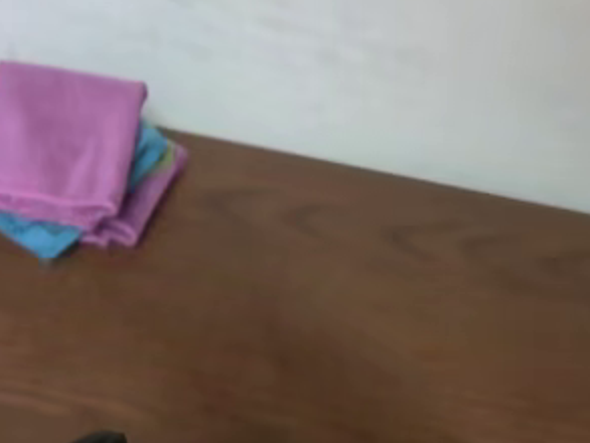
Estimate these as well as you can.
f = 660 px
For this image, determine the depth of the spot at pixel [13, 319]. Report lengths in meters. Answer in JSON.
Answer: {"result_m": 0.593}
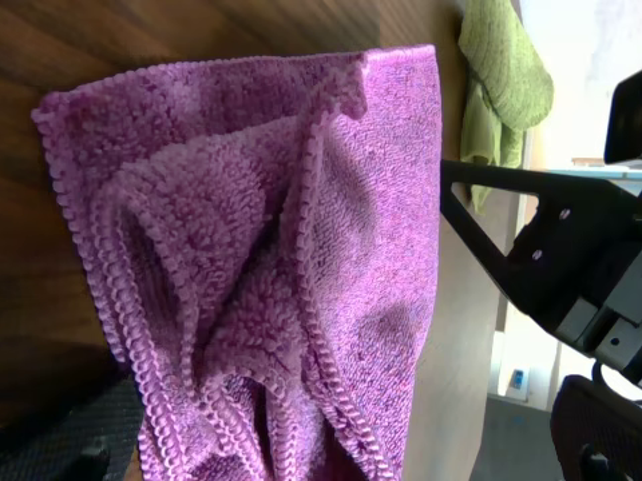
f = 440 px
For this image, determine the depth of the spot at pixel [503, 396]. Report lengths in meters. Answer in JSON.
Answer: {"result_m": 3.572}
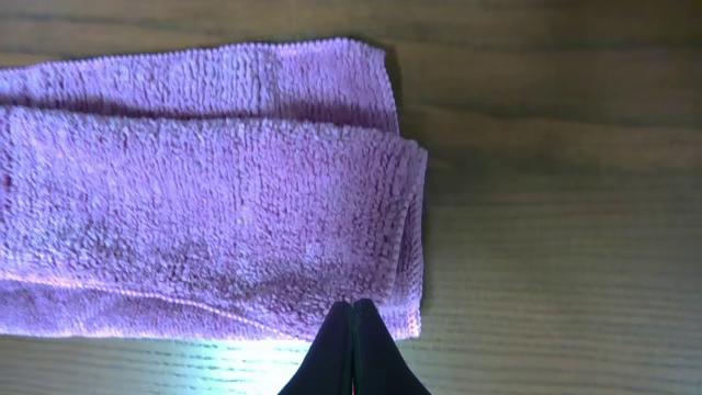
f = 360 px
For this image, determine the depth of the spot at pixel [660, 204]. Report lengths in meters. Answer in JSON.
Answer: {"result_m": 0.139}
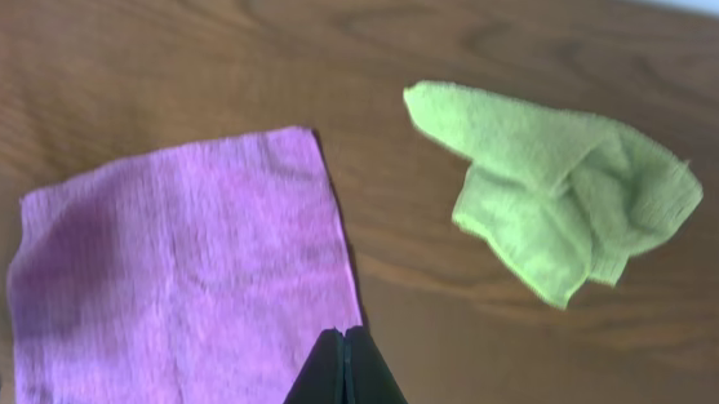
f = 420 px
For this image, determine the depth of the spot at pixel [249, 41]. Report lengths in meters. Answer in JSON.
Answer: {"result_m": 0.427}
